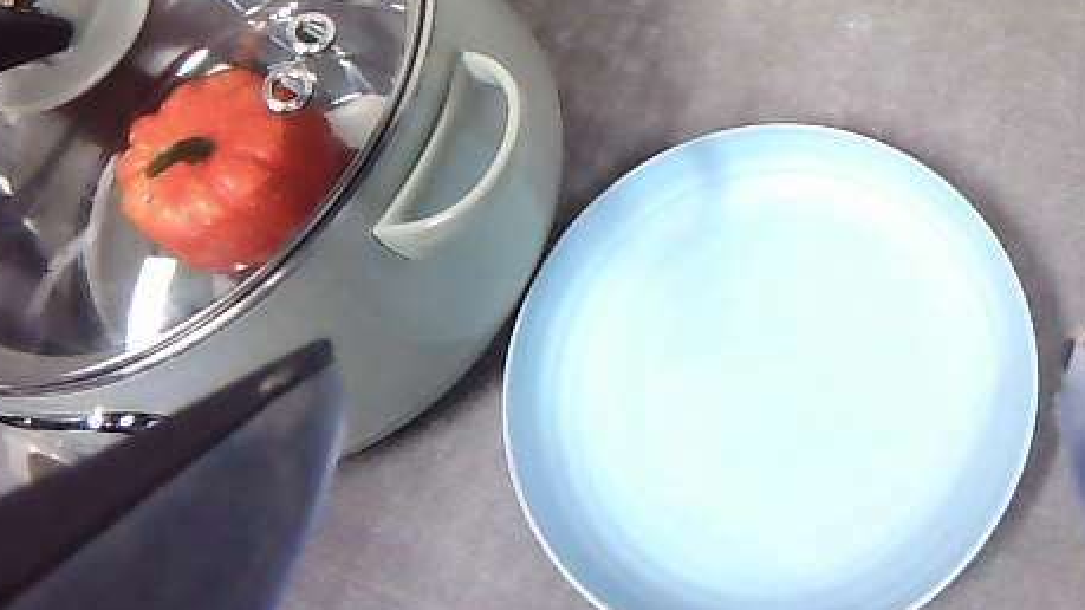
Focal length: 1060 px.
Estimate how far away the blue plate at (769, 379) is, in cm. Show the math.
Physical span ≈ 19.8 cm
Edge pixels: (508, 358), (1034, 419)
Span in pixels = √((1034 - 508)² + (419 - 358)²) = 530 px
Distance = focal length · physical span / span in pixels = 1060 · 19.8 / 530 = 39.6 cm
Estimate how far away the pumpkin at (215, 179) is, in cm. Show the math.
Physical span ≈ 6.4 cm
Edge pixels: (170, 248), (265, 105)
Span in pixels = √((265 - 170)² + (248 - 105)²) = 172 px
Distance = focal length · physical span / span in pixels = 1060 · 6.4 / 172 = 39.4 cm
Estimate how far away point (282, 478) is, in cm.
11.2
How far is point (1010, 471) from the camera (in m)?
0.353
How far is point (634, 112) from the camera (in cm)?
48.8
